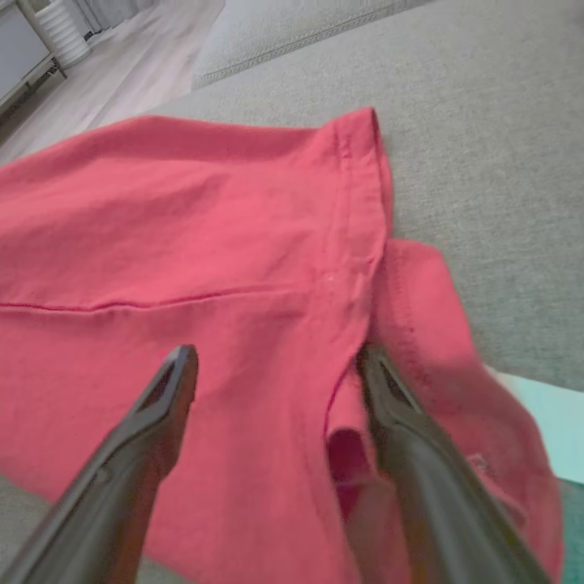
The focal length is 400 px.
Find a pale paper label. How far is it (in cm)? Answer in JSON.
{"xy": [577, 431], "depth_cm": 10.6}
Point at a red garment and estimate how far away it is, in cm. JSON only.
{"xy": [116, 244], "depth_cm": 17.5}
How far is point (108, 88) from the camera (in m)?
2.024
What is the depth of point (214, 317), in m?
0.145
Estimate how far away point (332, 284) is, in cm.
13.3
